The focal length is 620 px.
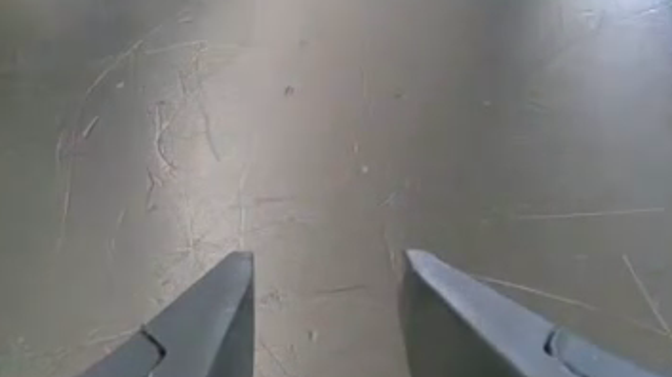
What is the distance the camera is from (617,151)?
0.207m

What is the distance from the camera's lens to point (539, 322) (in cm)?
8.0

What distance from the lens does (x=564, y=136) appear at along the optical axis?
0.692 feet

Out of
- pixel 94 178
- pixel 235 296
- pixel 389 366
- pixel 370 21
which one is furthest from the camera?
pixel 370 21

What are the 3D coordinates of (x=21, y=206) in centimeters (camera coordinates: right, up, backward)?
(-10.3, -0.6, -19.2)

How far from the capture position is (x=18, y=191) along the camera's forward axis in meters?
0.196

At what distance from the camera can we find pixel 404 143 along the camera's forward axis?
0.686 feet

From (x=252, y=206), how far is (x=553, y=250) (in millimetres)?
90

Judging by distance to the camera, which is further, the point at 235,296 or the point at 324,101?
the point at 324,101

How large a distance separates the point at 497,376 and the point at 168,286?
0.125m

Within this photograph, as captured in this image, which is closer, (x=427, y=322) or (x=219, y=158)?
(x=427, y=322)

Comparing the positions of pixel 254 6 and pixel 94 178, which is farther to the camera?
pixel 254 6

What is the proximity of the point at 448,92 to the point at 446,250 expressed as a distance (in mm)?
64

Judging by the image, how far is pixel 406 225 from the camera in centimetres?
19.1

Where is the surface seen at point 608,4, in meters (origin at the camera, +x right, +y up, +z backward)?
(0.105, 0.072, -0.249)

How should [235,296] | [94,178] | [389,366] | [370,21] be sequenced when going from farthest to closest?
[370,21], [94,178], [389,366], [235,296]

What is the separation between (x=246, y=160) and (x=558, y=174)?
0.100 m

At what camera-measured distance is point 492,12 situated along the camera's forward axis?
9.70 inches

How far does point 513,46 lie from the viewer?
0.236 metres

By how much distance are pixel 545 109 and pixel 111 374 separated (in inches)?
7.38

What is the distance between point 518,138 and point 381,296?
0.244 ft

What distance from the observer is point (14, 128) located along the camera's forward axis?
21.2cm

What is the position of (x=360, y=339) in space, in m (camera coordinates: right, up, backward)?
(0.006, -0.041, -0.169)
